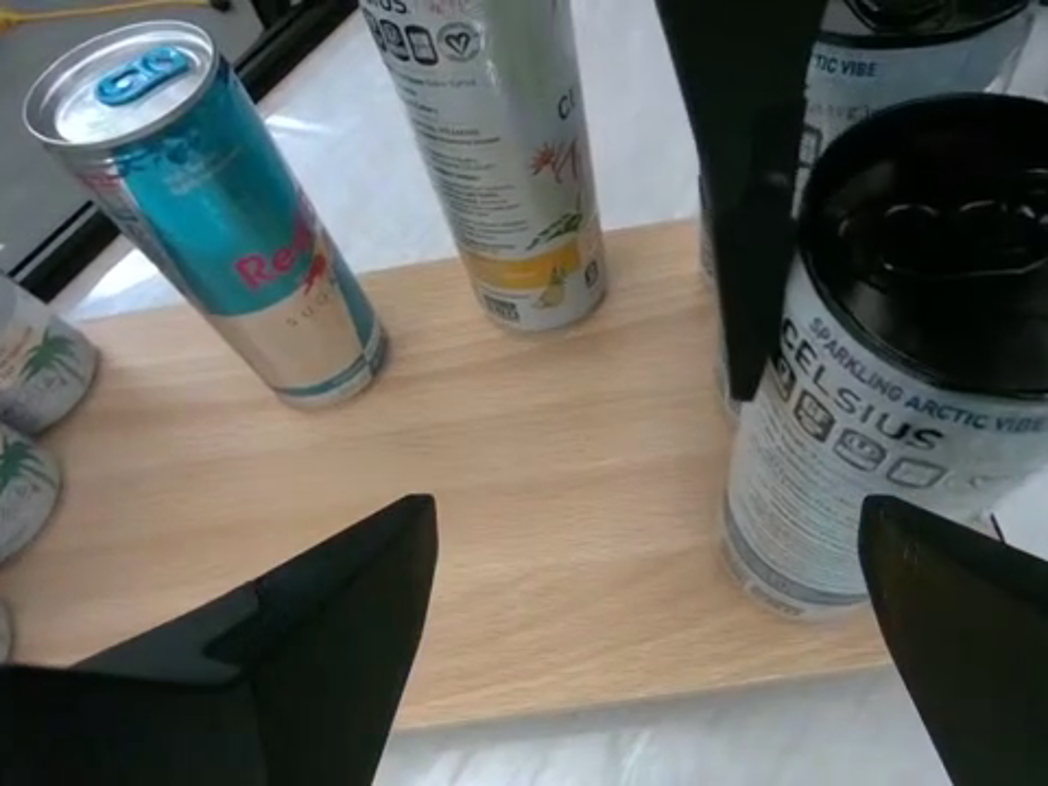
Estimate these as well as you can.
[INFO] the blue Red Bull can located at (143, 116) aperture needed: 5cm
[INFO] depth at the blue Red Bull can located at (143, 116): 18cm
